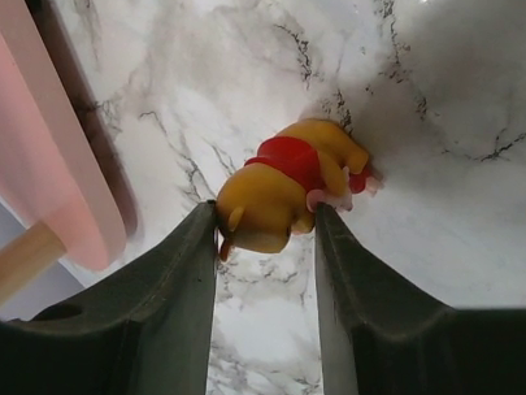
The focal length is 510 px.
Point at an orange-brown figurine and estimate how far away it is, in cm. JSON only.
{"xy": [309, 164], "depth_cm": 14.4}
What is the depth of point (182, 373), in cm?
9.2
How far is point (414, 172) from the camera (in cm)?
15.0
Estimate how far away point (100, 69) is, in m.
0.233
